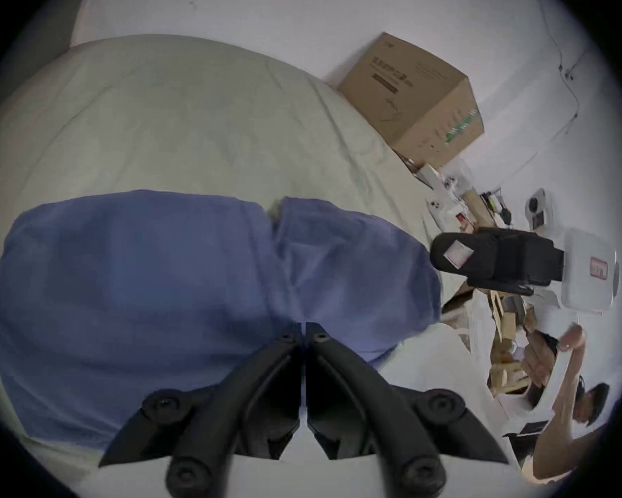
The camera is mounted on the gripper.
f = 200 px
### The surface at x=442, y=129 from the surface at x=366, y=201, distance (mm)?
772

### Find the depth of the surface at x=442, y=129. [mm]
661

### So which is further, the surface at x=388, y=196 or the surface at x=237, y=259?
surface at x=388, y=196

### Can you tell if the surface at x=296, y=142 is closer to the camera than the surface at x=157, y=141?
No

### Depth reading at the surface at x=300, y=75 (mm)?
620

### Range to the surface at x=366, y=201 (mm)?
308

